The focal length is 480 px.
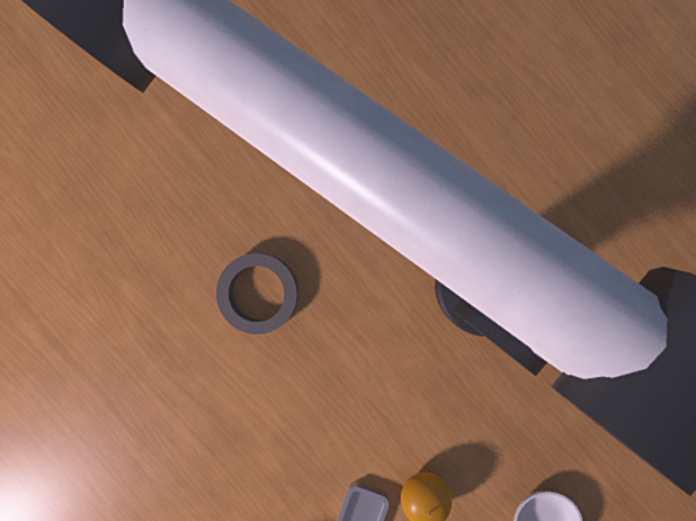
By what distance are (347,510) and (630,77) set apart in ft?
2.300

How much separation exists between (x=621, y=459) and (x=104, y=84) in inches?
34.64

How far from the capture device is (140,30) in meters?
0.333

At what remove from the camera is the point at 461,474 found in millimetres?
656

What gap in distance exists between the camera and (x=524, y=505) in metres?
0.646

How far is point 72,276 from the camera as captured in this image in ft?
2.223

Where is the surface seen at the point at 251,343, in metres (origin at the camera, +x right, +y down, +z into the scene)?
(-0.135, 0.117, 0.667)

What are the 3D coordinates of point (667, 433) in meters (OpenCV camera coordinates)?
(0.181, 0.099, 0.269)

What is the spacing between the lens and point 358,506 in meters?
0.661

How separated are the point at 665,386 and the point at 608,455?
0.452 meters

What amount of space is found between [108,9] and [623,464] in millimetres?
769

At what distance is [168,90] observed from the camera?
0.666 metres

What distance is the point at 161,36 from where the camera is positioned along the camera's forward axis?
0.329 meters

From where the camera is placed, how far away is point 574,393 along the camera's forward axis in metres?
0.305

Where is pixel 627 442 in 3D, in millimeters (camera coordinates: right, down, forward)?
(162, 106, 274)

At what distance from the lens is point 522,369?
2.130 ft
